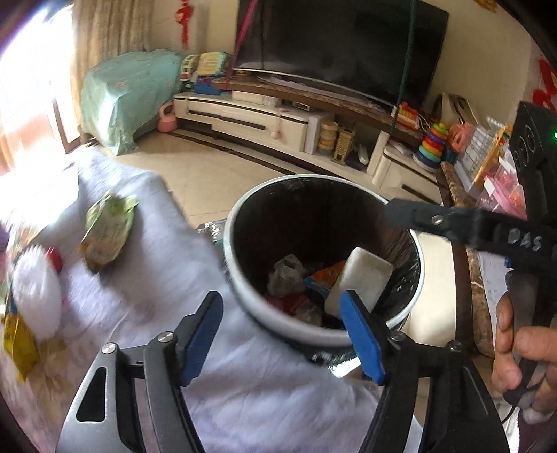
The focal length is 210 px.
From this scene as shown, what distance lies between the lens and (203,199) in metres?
0.968

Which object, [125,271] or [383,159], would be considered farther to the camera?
[383,159]

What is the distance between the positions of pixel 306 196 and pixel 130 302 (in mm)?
233

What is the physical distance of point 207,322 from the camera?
8.9 centimetres

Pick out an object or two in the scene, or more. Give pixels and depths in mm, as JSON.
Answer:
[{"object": "bin", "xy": [408, 305], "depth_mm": 151}, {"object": "cloth", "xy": [181, 279], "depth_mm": 170}, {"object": "green wrapper", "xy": [106, 232], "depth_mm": 171}]

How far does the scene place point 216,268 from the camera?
18.8 cm

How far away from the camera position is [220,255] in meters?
0.205

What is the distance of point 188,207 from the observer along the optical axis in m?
0.929

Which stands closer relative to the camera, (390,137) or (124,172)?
(124,172)

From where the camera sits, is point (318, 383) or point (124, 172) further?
point (124, 172)

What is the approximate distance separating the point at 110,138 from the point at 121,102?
334mm

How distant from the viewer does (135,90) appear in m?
1.002

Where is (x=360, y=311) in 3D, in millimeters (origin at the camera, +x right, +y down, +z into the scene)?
(36, 32, 91)

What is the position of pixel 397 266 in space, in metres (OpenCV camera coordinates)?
(0.130, 0.029, 0.219)

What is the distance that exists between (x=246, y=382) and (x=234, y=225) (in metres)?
0.134

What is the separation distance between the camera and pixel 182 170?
3.648 feet

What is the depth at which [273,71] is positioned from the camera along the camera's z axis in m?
1.026

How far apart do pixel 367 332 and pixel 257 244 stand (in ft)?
0.632
